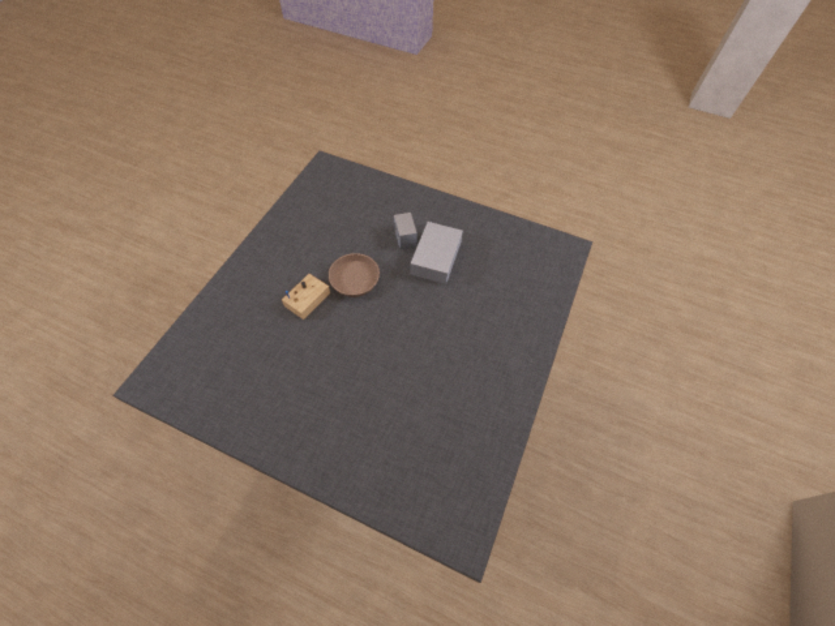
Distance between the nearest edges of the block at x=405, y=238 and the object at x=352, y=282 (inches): 3.0 in
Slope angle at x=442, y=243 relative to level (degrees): 0 deg
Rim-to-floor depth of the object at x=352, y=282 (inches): 0.6 in
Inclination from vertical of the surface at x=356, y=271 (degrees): 90 deg
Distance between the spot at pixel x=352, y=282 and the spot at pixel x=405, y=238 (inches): 6.2 in
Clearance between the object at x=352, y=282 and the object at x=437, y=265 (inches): 2.7 in
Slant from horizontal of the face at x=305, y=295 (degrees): 1 deg
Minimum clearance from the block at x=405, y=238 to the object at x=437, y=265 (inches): 0.5 in
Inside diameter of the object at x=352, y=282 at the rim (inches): 4.2 in
